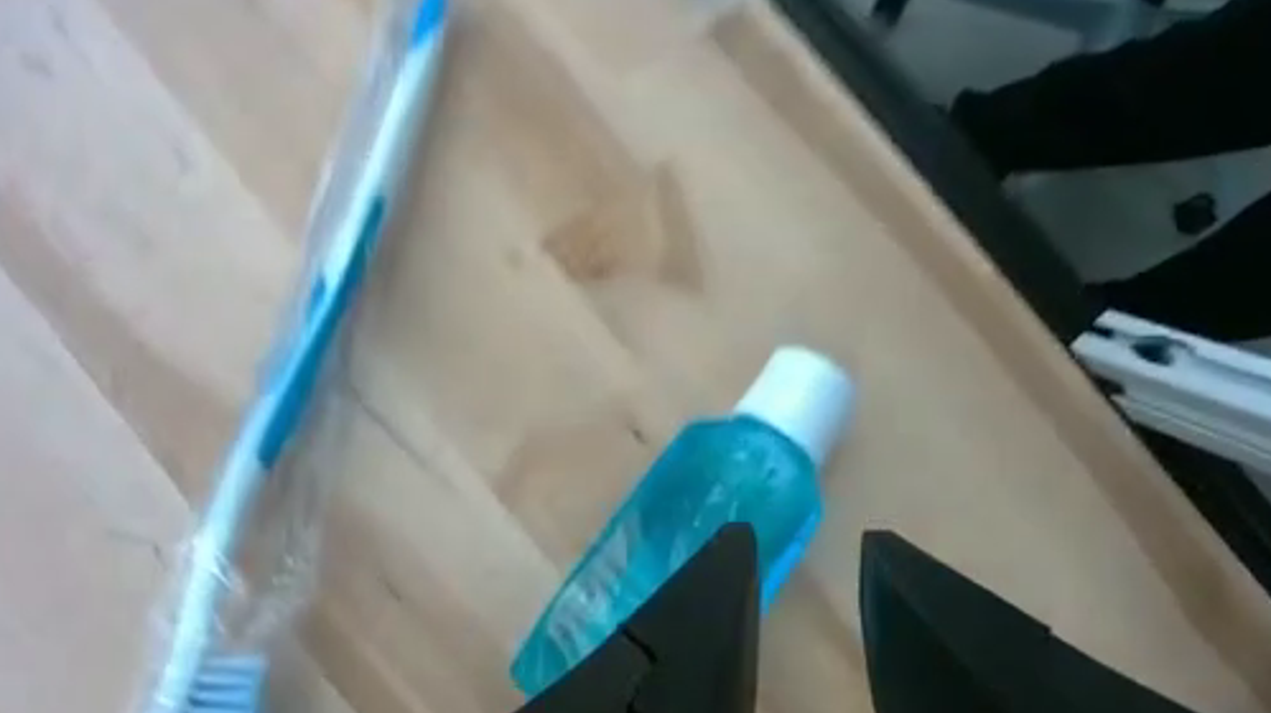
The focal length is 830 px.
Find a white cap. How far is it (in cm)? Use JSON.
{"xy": [798, 398], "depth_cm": 17.9}
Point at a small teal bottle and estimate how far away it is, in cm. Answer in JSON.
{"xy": [737, 469], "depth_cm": 16.1}
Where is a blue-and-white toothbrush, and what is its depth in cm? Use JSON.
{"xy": [210, 686], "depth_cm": 14.7}
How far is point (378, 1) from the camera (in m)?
0.20
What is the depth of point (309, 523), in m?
0.16
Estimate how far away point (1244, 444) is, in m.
0.20
